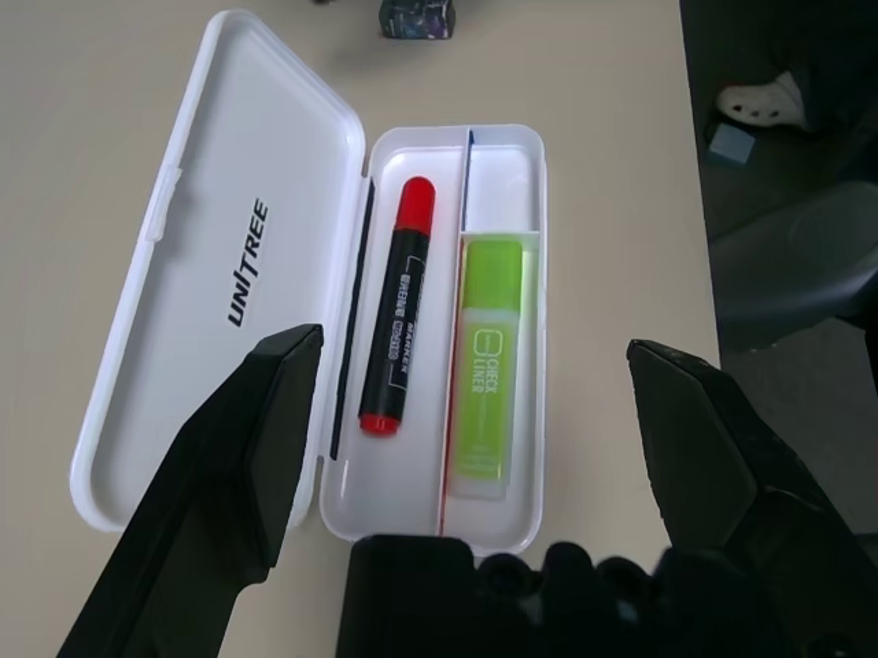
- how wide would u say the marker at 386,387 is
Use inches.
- roughly 0.7 inches
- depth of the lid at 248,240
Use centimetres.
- roughly 21.3 centimetres
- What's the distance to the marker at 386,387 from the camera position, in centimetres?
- roughly 22.5 centimetres
